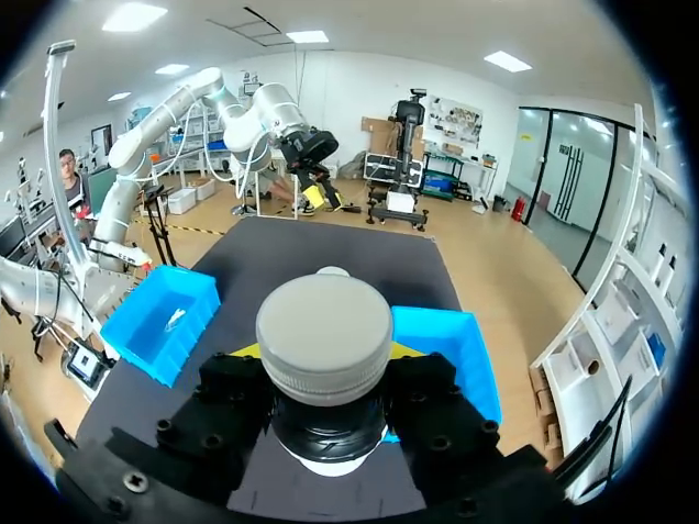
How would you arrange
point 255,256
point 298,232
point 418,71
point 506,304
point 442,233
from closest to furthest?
point 255,256 → point 298,232 → point 506,304 → point 442,233 → point 418,71

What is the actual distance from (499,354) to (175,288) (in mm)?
1730

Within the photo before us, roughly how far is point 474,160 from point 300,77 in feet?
11.666

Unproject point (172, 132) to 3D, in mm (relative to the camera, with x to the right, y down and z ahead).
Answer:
(-2502, -1838, 2187)

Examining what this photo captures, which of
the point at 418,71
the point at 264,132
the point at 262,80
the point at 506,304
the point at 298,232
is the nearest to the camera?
the point at 264,132

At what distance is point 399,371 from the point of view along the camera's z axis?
0.240 feet

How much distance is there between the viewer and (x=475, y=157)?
368.7 cm

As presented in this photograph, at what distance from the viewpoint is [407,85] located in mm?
3117

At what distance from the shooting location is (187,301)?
408 mm

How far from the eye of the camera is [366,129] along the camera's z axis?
3538mm

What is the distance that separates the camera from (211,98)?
54.9 cm

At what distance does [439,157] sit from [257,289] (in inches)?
156.22

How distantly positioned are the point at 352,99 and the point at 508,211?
357.8cm

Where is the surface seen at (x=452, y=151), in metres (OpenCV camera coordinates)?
(1.935, -2.033, 3.660)

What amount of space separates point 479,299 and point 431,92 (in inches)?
143.13

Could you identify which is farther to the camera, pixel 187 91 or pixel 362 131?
pixel 362 131

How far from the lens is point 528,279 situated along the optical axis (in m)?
1.951

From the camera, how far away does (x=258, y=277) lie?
522mm

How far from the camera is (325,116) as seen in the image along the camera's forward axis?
11.704ft

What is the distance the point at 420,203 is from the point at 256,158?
3102 millimetres

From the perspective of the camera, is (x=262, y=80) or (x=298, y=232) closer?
(x=298, y=232)

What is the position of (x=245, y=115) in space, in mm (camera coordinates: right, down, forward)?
(-257, -368, 457)

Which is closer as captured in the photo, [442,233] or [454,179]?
[442,233]
